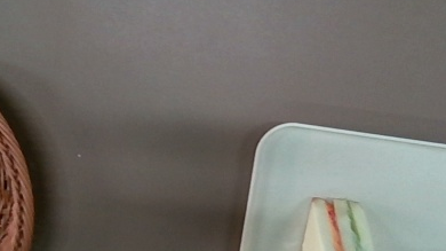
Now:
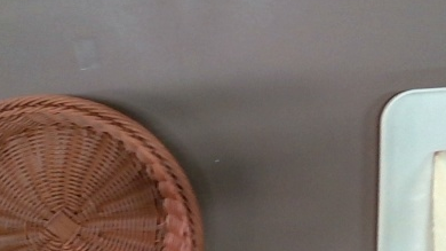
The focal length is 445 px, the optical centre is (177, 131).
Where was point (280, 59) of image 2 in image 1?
[162, 61]
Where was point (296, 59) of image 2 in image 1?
[179, 64]
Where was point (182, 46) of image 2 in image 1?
[62, 26]
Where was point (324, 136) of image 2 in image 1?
[195, 154]
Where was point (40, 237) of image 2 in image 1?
out of view
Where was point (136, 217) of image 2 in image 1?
out of view
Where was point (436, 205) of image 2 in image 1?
out of view
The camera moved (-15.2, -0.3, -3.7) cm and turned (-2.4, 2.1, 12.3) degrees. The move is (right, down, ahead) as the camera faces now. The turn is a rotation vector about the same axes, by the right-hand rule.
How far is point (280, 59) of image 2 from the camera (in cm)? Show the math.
Same point in image 1: (162, 61)
Lens distortion: small
Corrected for the turn = (162, 61) rotated by (2.4, -2.1, -12.3) degrees = (129, 48)
Disparity in x = 129 − 280 = -151 px
Pixels from centre = 129 − 177 = -48 px
Depth = (focal length × move right − pixels from centre × move ahead) / disparity = (445 × (-15.2) − (-48) × (-3.7)) / (-151) = (-6764 − 177.6) / (-151) = -6941.6 / (-151) = 46.0 cm
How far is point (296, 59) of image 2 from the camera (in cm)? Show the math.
Same point in image 1: (179, 64)
Lens distortion: small
Corrected for the turn = (179, 64) rotated by (2.4, -2.1, -12.3) degrees = (146, 48)
Disparity in x = 146 − 296 = -150 px
Pixels from centre = 146 − 177 = -31 px
Depth = (focal length × move right − pixels from centre × move ahead) / disparity = (445 × (-15.2) − (-31) × (-3.7)) / (-150) = (-6764 − 114.7) / (-150) = -6878.7 / (-150) = 45.9 cm
